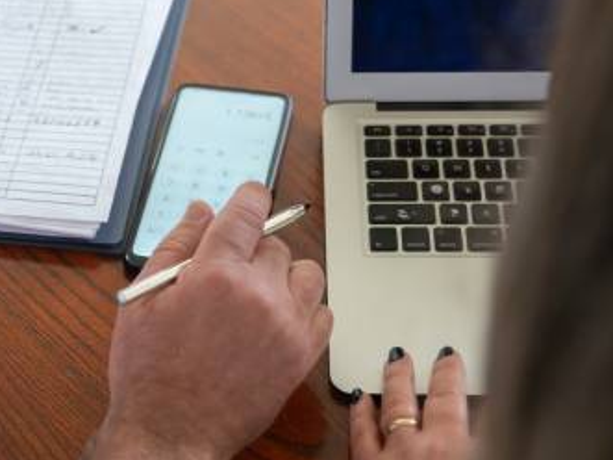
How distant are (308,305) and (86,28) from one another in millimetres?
313

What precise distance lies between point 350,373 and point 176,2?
0.36m

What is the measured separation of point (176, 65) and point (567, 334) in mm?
555

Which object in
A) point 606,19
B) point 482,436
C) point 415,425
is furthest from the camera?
point 415,425

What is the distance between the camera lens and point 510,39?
746 millimetres

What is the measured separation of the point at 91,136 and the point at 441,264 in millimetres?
260

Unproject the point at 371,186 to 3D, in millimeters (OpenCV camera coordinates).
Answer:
(43, -29, 750)

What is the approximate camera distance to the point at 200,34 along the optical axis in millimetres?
861

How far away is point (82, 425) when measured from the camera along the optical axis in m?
0.66

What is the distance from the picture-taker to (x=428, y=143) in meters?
0.76

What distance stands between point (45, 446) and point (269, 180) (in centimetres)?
24

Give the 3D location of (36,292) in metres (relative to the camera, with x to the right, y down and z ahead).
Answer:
(-0.18, 0.04, 0.71)

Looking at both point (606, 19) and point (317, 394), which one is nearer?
point (606, 19)

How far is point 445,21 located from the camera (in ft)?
2.41

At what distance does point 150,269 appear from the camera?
2.26 ft

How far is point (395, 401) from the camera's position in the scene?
25.5 inches

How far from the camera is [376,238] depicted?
726 millimetres

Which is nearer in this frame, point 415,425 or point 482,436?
point 482,436

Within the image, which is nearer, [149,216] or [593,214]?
[593,214]

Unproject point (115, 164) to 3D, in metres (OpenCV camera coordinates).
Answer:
(-0.13, -0.05, 0.76)

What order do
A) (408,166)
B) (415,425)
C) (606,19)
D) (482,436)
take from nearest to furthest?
(606,19)
(482,436)
(415,425)
(408,166)

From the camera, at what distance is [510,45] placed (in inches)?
29.5

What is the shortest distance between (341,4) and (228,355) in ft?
0.78
